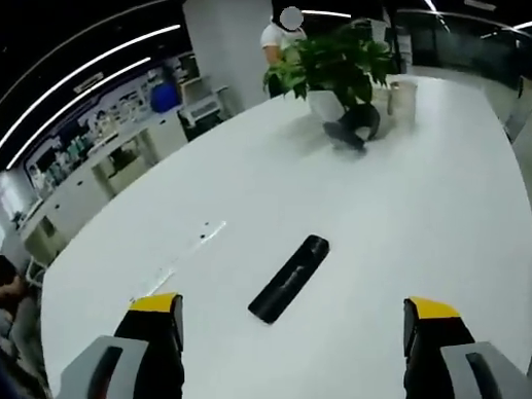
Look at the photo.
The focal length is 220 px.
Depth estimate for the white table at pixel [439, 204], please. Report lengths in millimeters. about 322 mm
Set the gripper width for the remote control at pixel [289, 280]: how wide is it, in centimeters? about 3.8 cm
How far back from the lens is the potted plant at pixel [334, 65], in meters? about 0.487 m
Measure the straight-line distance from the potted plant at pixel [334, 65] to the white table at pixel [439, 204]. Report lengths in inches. about 16.1 in
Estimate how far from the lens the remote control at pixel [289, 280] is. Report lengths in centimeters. about 27.4 cm
